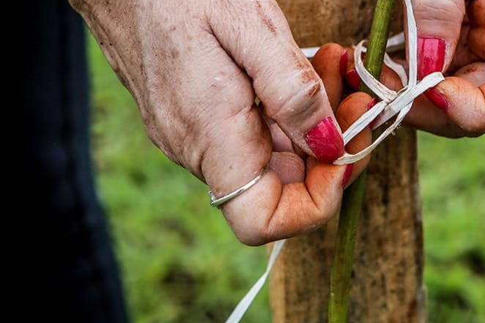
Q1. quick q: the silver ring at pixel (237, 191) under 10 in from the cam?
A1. No

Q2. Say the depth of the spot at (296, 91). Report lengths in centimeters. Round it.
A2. Roughly 34 cm

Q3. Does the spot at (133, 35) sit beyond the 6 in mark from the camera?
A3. Yes

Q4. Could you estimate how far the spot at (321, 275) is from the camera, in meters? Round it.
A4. Roughly 0.46 m

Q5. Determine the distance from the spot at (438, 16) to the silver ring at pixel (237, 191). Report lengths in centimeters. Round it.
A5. Roughly 9 cm

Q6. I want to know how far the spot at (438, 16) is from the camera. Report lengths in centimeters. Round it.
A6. Roughly 38 cm

